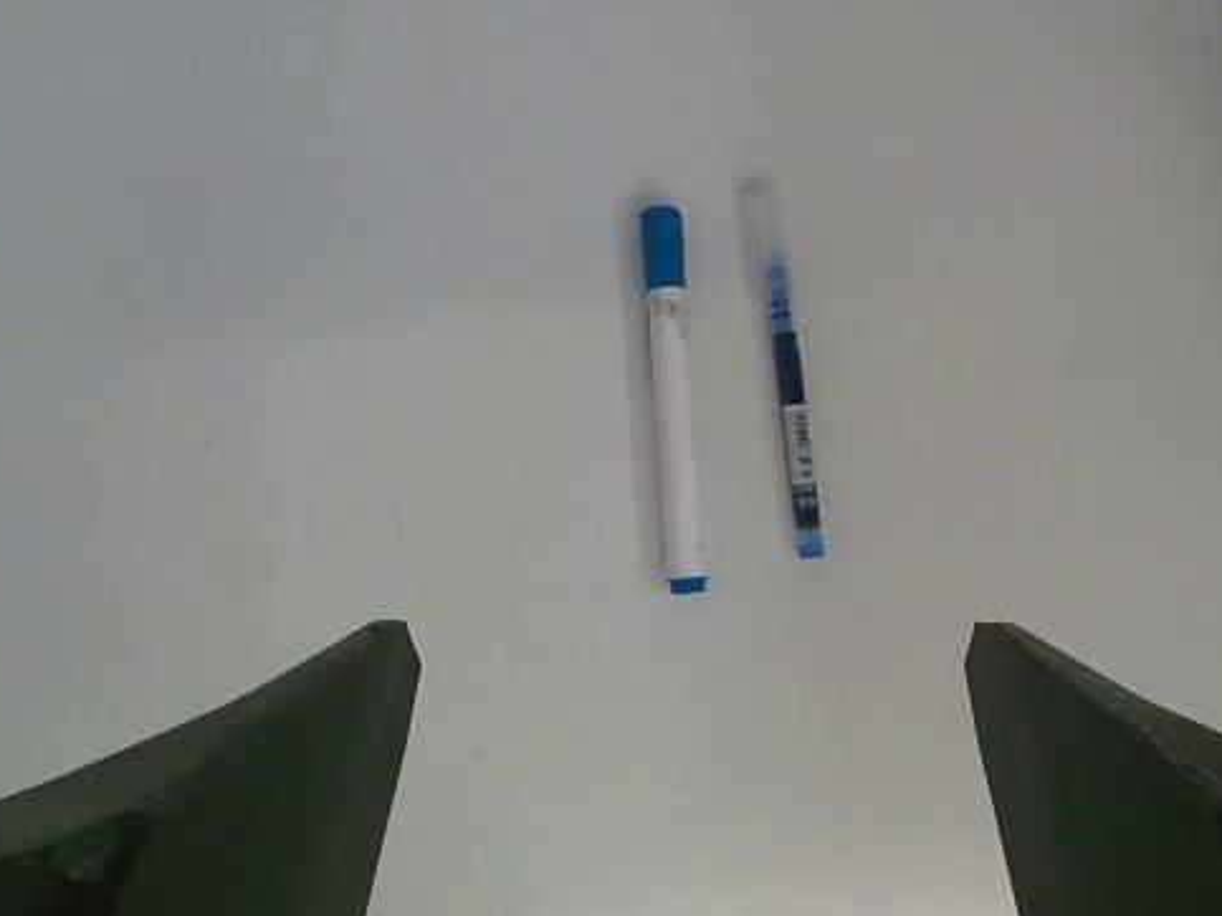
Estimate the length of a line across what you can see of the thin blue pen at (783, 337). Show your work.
Real size: about 14.7 cm
Edges: (759, 183), (818, 558)
Apparent size = sqrt((818 - 759)^2 + (558 - 183)^2) = 380 px
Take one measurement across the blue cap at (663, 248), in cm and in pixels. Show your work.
Real size: about 3.1 cm
Edges: (660, 205), (666, 286)
Apparent size = sqrt((666 - 660)^2 + (286 - 205)^2) = 81 px
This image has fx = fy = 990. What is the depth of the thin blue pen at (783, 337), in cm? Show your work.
Distance = focal length * real size / apparent size = 990 * 14.7 / 380 = 38.3 cm
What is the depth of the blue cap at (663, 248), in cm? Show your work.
Distance = focal length * real size / apparent size = 990 * 3.1 / 81 = 37.9 cm
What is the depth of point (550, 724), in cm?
36.2
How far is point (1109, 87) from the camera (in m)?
0.398
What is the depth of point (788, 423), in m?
0.373
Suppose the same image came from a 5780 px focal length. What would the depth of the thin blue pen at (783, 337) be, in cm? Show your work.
Distance = focal length * real size / apparent size = 5780 * 14.7 / 380 = 223.6 cm
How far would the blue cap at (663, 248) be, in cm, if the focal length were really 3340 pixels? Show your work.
Distance = focal length * real size / apparent size = 3340 * 3.1 / 81 = 127.8 cm
